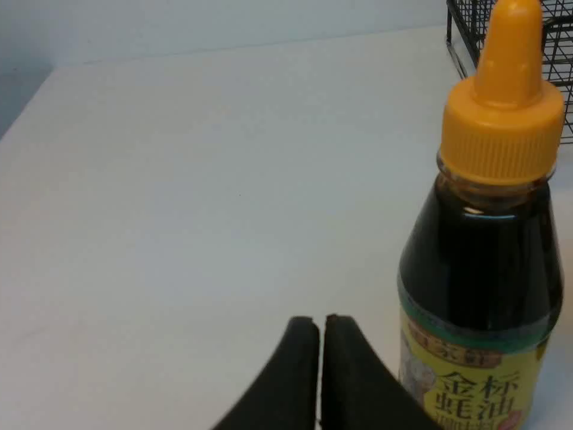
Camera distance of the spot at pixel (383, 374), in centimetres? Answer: roughly 8.9 cm
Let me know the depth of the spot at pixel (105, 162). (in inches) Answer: roughly 16.8 in
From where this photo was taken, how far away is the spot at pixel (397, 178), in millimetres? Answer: roughly 365 mm
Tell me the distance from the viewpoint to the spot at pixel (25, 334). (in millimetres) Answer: roughly 305 mm
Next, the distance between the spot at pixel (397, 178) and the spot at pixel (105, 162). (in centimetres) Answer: roughly 22.5 cm
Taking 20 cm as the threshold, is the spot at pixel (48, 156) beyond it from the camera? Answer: yes
